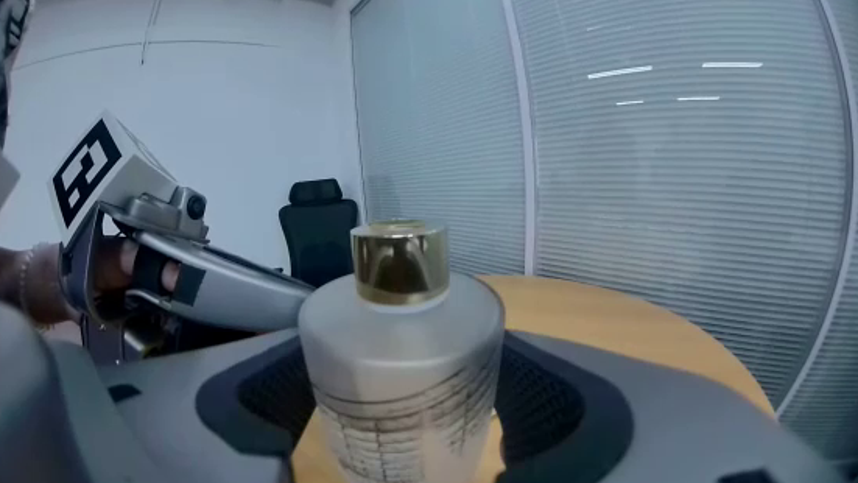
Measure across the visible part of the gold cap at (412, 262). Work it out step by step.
Physical span: about 2.8 cm
Endpoints: (354, 262), (447, 262)
Span in the image = 447 - 354 = 93 px
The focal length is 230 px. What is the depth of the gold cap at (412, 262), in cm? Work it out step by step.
Distance = focal length * physical span / span in the image = 230 * 2.8 / 93 = 6.9 cm
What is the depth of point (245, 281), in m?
0.098
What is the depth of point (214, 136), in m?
1.206
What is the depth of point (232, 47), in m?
1.194
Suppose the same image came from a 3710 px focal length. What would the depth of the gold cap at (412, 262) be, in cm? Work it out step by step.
Distance = focal length * physical span / span in the image = 3710 * 2.8 / 93 = 111.7 cm
